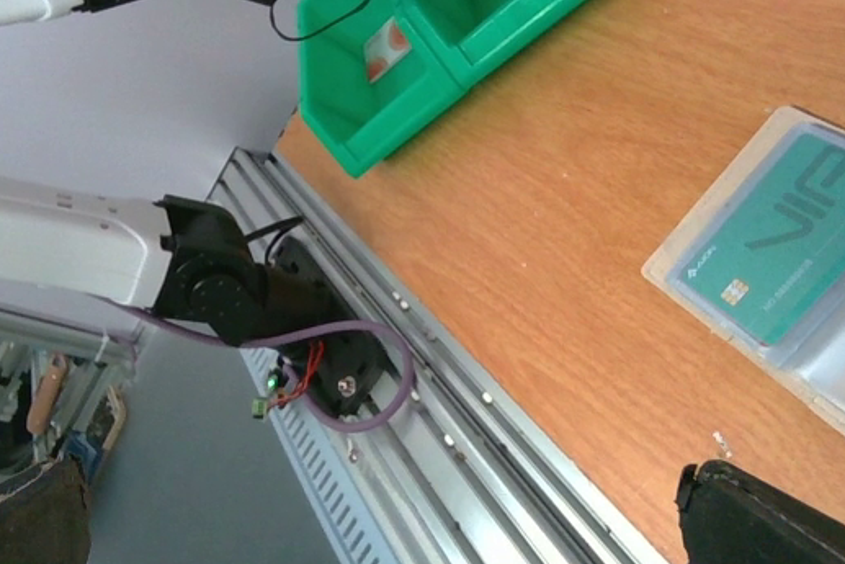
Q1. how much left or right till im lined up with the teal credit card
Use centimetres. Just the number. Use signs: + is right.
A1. 19.0

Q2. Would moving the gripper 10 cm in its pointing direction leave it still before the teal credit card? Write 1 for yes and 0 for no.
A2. 1

